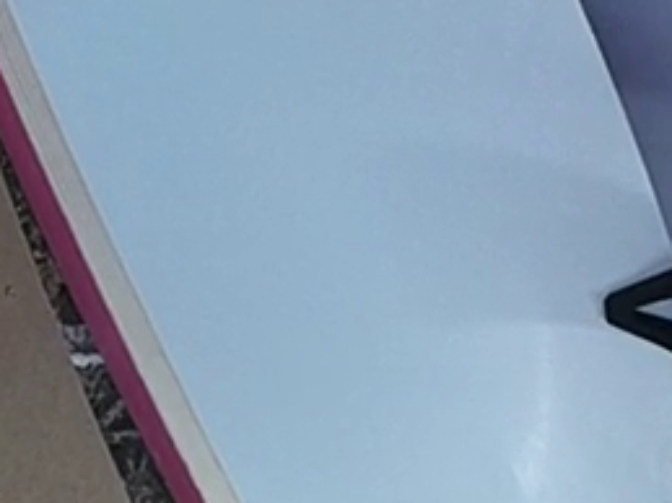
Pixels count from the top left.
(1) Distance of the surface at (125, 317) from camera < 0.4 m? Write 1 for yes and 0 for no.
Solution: 1
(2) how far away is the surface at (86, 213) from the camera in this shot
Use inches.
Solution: Looks like 12.4 in.
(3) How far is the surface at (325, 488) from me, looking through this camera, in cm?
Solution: About 38.5 cm from the camera.
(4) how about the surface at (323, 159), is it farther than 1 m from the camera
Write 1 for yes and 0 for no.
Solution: 0
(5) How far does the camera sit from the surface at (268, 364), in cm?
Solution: Roughly 38.0 cm from the viewpoint.
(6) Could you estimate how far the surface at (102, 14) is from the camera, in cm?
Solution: It's 35.2 cm away.
